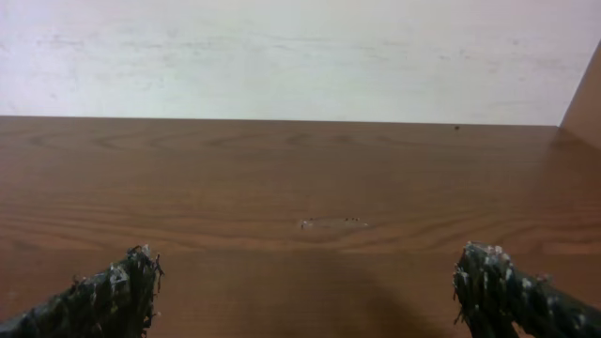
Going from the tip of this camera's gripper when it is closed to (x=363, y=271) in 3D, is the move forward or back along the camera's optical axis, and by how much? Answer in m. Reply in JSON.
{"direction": "forward", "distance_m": 0.208}

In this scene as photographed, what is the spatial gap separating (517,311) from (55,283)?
1.157 ft

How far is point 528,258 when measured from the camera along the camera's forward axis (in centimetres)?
32.3

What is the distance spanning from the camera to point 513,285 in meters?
0.071

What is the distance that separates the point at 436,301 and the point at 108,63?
0.629 m

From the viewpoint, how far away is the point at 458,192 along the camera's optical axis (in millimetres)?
421

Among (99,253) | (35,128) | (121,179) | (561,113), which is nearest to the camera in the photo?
(99,253)

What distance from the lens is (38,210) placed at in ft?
1.185

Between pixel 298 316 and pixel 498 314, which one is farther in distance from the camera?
pixel 298 316

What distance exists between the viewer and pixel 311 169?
0.461 metres

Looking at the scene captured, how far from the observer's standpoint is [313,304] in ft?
0.884

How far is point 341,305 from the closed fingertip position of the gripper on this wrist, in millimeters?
199

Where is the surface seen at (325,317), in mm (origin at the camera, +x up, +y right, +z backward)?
(-128, 24, -260)

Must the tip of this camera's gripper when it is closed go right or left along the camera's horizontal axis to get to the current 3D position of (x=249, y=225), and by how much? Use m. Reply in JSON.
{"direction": "left", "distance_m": 0.056}

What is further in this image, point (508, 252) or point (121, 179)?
point (121, 179)

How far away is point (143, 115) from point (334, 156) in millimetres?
391

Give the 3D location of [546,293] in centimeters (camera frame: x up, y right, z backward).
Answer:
(-2.7, 5.3, -6.5)

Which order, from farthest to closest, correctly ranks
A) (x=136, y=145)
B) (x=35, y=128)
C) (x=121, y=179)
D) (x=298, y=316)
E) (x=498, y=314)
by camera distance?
(x=35, y=128)
(x=136, y=145)
(x=121, y=179)
(x=298, y=316)
(x=498, y=314)

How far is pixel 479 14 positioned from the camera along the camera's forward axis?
52.5 cm

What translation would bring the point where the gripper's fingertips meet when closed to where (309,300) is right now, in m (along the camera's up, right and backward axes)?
(-0.085, 0.011, -0.178)

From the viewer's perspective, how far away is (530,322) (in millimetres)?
66

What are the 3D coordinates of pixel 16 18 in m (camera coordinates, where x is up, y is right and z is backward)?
(0.253, -0.477, -0.515)

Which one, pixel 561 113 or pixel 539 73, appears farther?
pixel 561 113

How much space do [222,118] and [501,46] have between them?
1.772ft

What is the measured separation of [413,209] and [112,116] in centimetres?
58.1

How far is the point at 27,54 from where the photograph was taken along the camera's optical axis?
545 millimetres

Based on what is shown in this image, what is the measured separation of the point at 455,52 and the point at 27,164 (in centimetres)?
72.8
